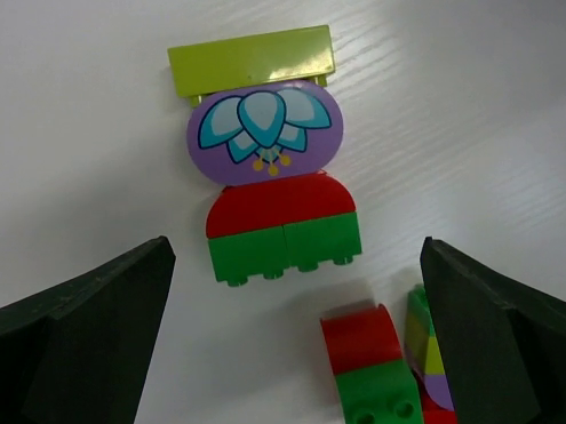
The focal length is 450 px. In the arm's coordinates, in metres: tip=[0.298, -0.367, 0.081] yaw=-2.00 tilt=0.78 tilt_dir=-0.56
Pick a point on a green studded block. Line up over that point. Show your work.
Green studded block: at (329, 238)
Going straight down, the gripper lands at: (286, 228)
Error right in the picture ≈ 0.018 m
Error up in the picture ≈ -0.005 m
Picture right, in the arm's axes = (cos(yaw), sin(yaw)) = (cos(-2.00), sin(-2.00)) = (-0.416, -0.909)
Picture up, in the arm's axes = (-sin(yaw), cos(yaw)) = (0.909, -0.416)
Move = error right × picture right + error up × picture up = 0.018 × (-0.416, -0.909) + (-0.005) × (0.909, -0.416) = (-0.012, -0.014) m
New position = tip + move = (0.298, -0.367) + (-0.012, -0.014) = (0.286, -0.381) m
Length of the move = √((-0.012)² + (-0.014)²) = 0.018 m
Already lined up (within 0.02 m)? 0.018 < 0.02, so yes
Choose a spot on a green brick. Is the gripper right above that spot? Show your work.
Green brick: at (381, 398)
Going straight down, the gripper lands at: (286, 228)
Error right in the picture ≈ 0.035 m
Error up in the picture ≈ -0.067 m
Picture right, in the arm's axes = (cos(yaw), sin(yaw)) = (cos(-2.00), sin(-2.00)) = (-0.416, -0.909)
Picture up, in the arm's axes = (-sin(yaw), cos(yaw)) = (0.909, -0.416)
Move = error right × picture right + error up × picture up = 0.035 × (-0.416, -0.909) + (-0.067) × (0.909, -0.416) = (-0.075, -0.004) m
New position = tip + move = (0.298, -0.367) + (-0.075, -0.004) = (0.223, -0.371) m
Length of the move = √((-0.075)² + (-0.004)²) = 0.075 m
Lined up (within 0.02 m)? 0.075 ≥ 0.02, so no
